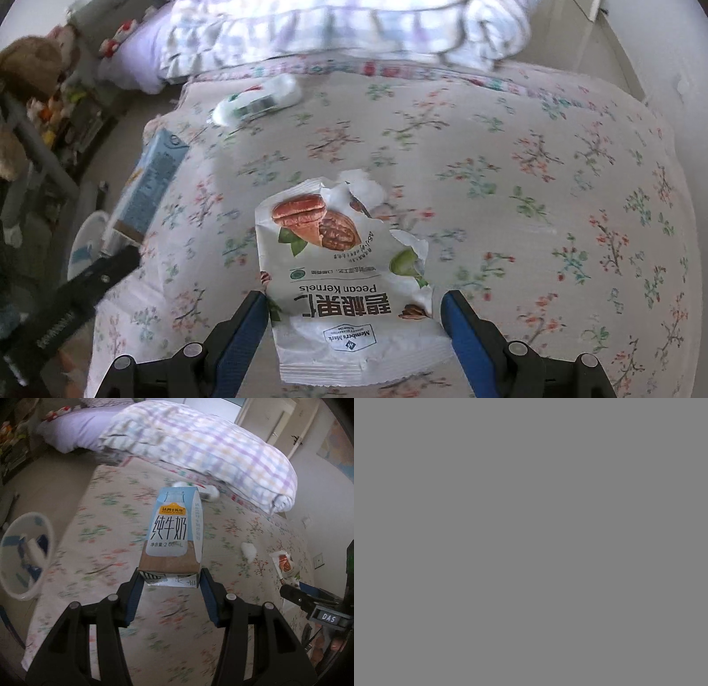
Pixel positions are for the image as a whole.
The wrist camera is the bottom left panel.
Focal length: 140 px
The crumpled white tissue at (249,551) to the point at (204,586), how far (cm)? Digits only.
19.0
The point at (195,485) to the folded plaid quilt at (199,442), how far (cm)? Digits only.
14.3
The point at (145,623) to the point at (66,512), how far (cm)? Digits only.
66.3
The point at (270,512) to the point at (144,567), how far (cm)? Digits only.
41.1
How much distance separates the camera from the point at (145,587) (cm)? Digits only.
17.6
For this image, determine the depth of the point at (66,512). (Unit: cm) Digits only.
52.5
